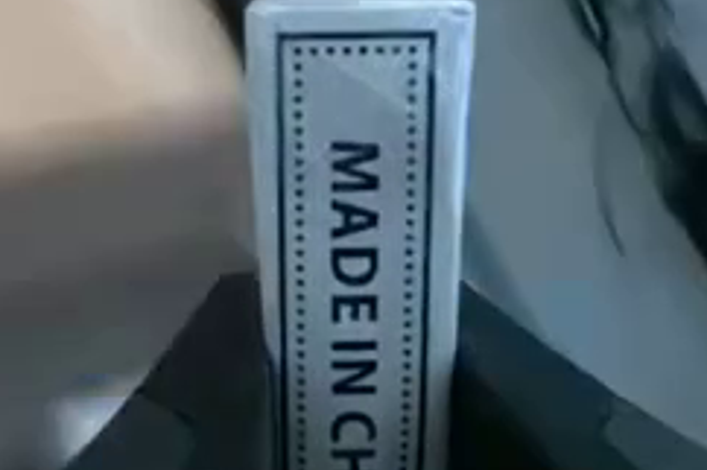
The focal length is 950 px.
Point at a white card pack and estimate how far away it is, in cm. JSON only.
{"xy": [354, 153], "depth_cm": 7.5}
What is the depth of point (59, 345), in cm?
26.9
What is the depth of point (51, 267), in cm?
27.9
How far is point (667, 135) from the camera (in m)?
2.385
